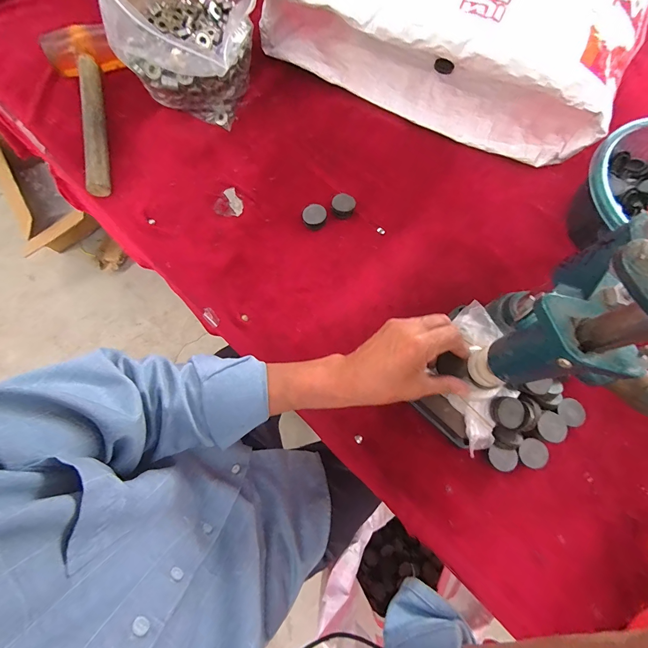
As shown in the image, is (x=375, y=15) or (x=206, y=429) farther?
(x=375, y=15)

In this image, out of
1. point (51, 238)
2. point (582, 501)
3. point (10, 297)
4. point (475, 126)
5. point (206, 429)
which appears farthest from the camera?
point (10, 297)

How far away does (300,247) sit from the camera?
0.46 metres

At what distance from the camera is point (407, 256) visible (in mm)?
454

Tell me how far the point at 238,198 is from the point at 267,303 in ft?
0.56

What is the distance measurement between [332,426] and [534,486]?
237 mm

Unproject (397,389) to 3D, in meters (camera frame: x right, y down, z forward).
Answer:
(0.070, 0.063, 0.309)

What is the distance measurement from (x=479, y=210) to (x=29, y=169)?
1496mm

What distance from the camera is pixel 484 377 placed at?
1.037 ft

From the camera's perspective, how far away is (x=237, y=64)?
1.515 ft

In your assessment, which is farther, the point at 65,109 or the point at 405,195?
the point at 65,109

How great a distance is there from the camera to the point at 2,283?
123.6cm

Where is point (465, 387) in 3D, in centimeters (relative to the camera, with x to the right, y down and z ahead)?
(14.6, 6.5, 33.4)

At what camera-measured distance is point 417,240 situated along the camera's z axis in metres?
0.46

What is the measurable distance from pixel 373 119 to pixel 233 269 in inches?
12.75

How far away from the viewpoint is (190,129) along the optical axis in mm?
506

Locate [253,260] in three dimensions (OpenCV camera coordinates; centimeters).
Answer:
(-9.7, -8.8, 44.9)

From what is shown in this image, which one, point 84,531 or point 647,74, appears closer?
point 84,531

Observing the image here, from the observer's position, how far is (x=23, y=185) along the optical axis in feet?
3.83

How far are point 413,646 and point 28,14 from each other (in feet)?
3.33

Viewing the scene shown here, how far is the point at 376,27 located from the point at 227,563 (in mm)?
668

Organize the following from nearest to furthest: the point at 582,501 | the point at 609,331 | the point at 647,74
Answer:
1. the point at 609,331
2. the point at 582,501
3. the point at 647,74

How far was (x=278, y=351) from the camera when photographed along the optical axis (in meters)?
0.40
